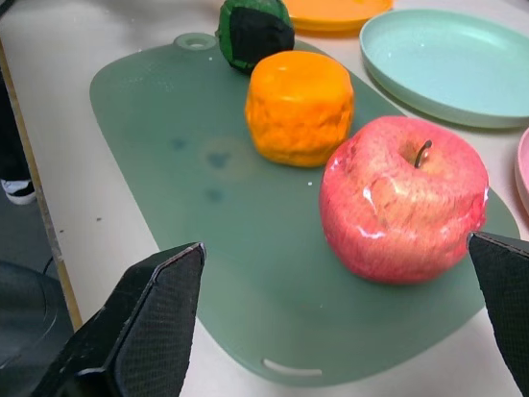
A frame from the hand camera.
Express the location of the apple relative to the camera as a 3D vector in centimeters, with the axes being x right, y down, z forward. 4.3, -1.7, 15.8
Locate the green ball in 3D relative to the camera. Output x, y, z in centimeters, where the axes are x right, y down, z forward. -3.2, -14.9, 27.9
